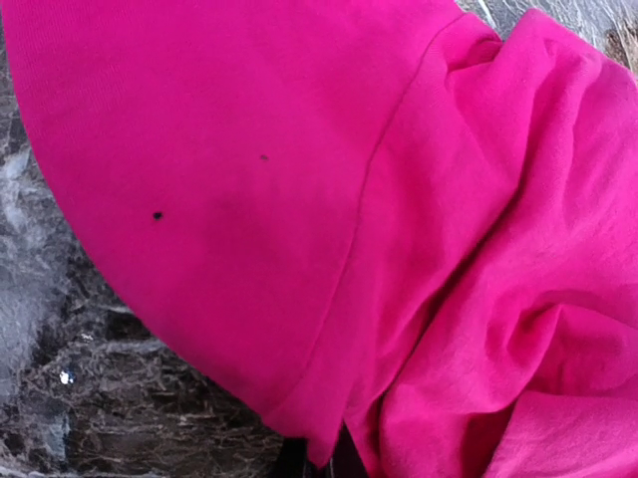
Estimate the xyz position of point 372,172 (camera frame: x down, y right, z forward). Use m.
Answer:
(-0.017, 0.016, 0.086)

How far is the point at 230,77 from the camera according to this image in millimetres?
75

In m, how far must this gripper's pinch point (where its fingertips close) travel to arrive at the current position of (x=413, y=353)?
0.04

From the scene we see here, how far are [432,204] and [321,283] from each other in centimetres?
3.5

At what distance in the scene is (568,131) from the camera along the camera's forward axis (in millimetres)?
84

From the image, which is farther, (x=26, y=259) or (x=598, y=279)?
(x=598, y=279)

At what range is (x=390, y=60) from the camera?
0.09m

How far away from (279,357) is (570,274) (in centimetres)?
11.4

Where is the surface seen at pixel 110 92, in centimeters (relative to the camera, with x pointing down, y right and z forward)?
(-3.5, -4.7, 6.5)

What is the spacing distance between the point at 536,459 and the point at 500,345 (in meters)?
0.05

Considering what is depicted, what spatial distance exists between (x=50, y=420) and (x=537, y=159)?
0.16 metres

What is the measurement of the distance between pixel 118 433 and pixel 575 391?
0.550 feet

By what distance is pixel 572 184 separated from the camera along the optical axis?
85 mm

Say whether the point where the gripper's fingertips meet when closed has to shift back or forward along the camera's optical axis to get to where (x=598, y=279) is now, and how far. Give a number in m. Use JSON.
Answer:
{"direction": "forward", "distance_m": 0.018}

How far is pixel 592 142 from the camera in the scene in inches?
3.37

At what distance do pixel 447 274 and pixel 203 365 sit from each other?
6.8 centimetres

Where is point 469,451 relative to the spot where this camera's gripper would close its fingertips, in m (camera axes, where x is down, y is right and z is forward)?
(0.027, 0.058, 0.011)

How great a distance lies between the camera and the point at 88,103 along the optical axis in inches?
2.51

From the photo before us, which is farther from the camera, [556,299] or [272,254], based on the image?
[556,299]

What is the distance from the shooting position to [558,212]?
82 millimetres

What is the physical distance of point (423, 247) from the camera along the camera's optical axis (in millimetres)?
86

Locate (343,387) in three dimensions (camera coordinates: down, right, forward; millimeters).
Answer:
(38, 9, 83)

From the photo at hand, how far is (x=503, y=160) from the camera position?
8.3 centimetres

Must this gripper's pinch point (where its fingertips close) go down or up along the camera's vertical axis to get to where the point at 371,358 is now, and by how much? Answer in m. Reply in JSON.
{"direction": "up", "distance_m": 0.022}
